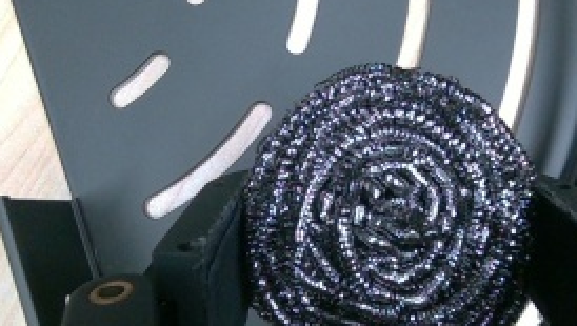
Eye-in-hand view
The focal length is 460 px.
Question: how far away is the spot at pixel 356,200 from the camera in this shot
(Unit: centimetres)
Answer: About 6.9 centimetres

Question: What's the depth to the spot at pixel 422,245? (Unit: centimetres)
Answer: About 6.7 centimetres

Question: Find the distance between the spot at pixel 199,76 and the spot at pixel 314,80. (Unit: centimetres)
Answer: About 4.2 centimetres

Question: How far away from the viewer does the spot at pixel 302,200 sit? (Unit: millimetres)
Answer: About 71 millimetres

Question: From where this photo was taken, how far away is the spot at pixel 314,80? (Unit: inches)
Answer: About 6.5 inches

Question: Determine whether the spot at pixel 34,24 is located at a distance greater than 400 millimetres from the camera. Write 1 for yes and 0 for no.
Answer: 0

